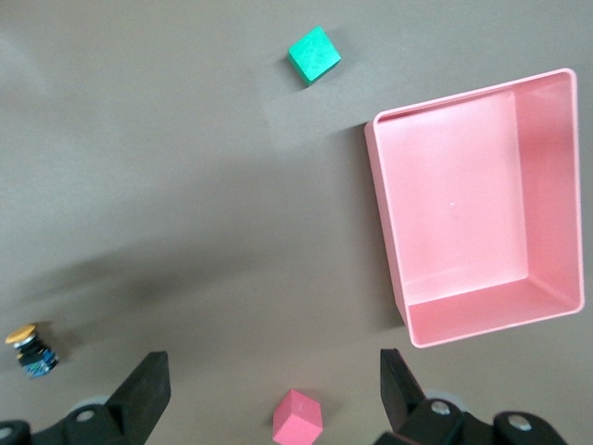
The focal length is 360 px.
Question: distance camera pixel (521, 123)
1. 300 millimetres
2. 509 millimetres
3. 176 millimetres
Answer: 2

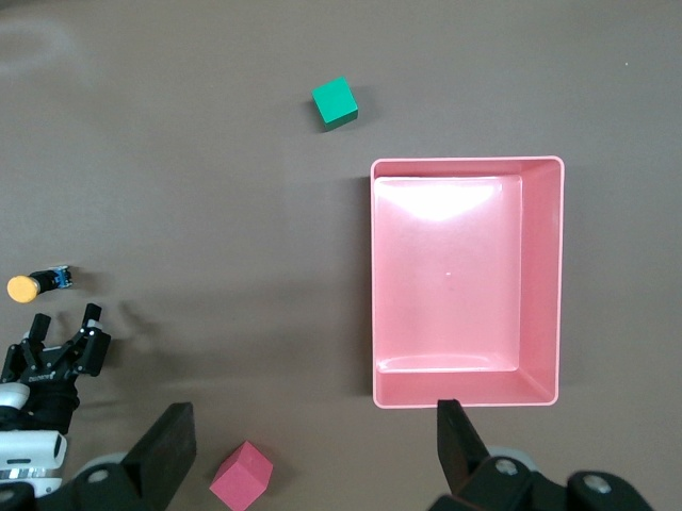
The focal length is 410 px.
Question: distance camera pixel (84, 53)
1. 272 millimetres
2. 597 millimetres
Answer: 2

